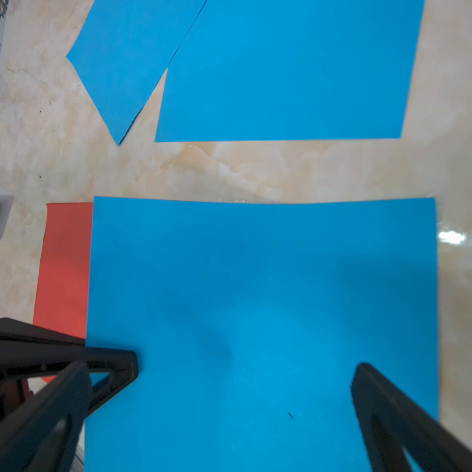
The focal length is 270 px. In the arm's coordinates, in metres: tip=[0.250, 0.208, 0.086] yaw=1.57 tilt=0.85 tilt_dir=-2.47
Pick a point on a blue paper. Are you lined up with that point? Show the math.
Blue paper: at (252, 298)
Where the gripper would land if lowered straight down: (297, 345)
Error right in the image ~ -0.025 m
Error up in the image ~ 0.023 m
Image right, in the arm's axes = (cos(yaw), sin(yaw)) = (cos(1.57), sin(1.57)) = (0.001, 1.000)
Image up, in the arm's axes = (-sin(yaw), cos(yaw)) = (-1.000, 0.001)
Move = error right * image right + error up * image up = -0.025 * (0.001, 1.000) + 0.023 * (-1.000, 0.001) = (-0.023, -0.025) m
New position = tip + move = (0.250, 0.208) + (-0.023, -0.025) = (0.227, 0.183) m
Distance to move = sqrt((-0.023)**2 + (-0.025)**2) = 0.034 m
Lined up (within 0.02 m)? 0.034 >= 0.02, so no
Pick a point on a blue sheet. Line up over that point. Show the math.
Blue sheet: at (136, 27)
Where the gripper would land if lowered straight down: (297, 345)
Error right in the image ~ -0.160 m
Error up in the image ~ 0.275 m
Image right, in the arm's axes = (cos(yaw), sin(yaw)) = (cos(1.57), sin(1.57)) = (0.001, 1.000)
Image up, in the arm's axes = (-sin(yaw), cos(yaw)) = (-1.000, 0.001)
Move = error right * image right + error up * image up = -0.160 * (0.001, 1.000) + 0.275 * (-1.000, 0.001) = (-0.275, -0.160) m
New position = tip + move = (0.250, 0.208) + (-0.275, -0.160) = (-0.025, 0.048) m
Distance to move = sqrt((-0.275)**2 + (-0.160)**2) = 0.318 m
Lined up before the move (within 0.02 m)? 0.318 >= 0.02, so no
